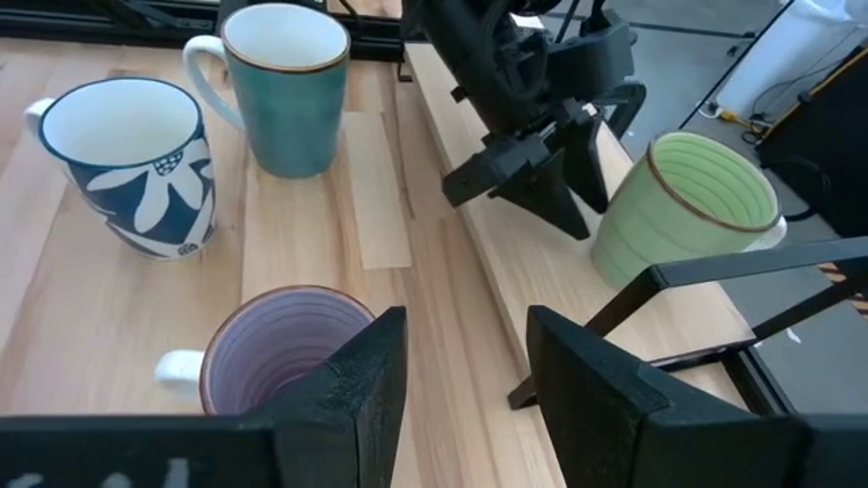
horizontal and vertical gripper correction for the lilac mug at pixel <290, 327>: 8.7 cm left, then 6.9 cm down.
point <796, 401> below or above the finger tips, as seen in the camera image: Below.
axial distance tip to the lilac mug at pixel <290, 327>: 11.2 cm.
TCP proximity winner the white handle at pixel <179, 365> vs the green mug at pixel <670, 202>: The white handle.
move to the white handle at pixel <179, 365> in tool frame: 13.1 cm left, then 7.1 cm down, then 7.9 cm forward.
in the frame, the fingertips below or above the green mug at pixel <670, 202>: Below.
